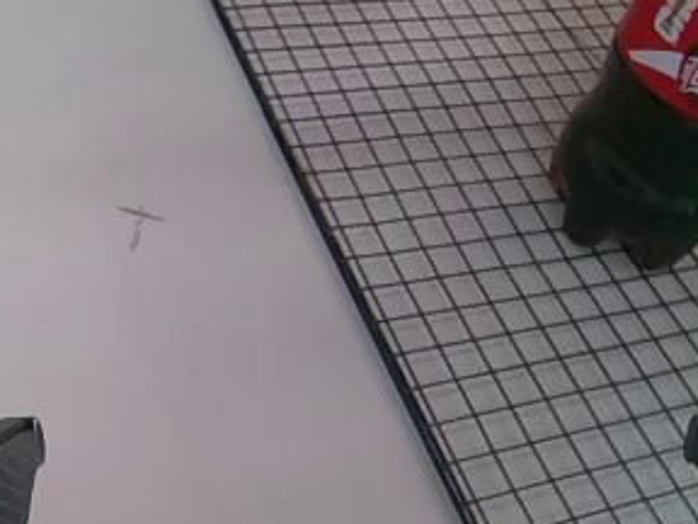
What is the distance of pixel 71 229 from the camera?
0.285 m

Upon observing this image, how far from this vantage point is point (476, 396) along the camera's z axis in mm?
280

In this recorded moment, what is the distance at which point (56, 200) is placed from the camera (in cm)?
29.1

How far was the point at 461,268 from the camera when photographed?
0.314m

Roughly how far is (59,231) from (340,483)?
0.370ft

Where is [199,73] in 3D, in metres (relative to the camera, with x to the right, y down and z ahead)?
(-0.053, -0.065, 0.344)

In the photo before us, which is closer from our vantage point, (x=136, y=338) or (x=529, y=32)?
(x=136, y=338)

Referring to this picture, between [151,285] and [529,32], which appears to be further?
[529,32]

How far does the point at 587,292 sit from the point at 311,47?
5.44 inches

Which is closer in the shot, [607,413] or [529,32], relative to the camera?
[607,413]

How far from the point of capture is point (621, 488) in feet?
0.887

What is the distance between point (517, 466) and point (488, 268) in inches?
2.92

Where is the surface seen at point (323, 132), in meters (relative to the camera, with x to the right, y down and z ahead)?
(-0.009, -0.044, 0.340)

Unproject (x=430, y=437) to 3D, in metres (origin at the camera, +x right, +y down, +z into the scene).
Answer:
(0.023, 0.049, 0.265)

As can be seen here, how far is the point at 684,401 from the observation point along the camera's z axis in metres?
0.298

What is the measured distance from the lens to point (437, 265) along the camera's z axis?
312 mm

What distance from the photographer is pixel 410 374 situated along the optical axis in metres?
0.279

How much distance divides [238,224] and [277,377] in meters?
0.058

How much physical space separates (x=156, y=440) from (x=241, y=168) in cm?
10.8

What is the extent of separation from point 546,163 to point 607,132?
0.177 ft

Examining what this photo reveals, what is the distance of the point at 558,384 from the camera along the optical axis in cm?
29.1
